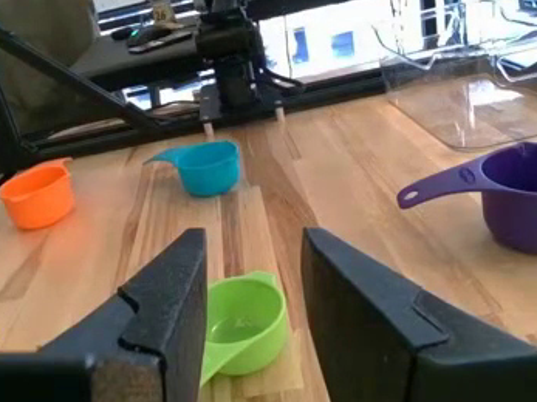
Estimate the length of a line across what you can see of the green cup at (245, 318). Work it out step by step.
Physical span ≈ 6.6 cm
Opposite edges: (245, 275), (245, 374)
Span in the image = 374 - 275 = 99 px
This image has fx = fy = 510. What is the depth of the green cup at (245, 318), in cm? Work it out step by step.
Distance = focal length × physical span / span in the image = 510 × 6.6 / 99 = 34.0 cm
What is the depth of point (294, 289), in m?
0.380
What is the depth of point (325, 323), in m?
0.089
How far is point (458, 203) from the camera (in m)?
0.438
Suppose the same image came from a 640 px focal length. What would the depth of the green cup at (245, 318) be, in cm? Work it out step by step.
Distance = focal length × physical span / span in the image = 640 × 6.6 / 99 = 42.7 cm
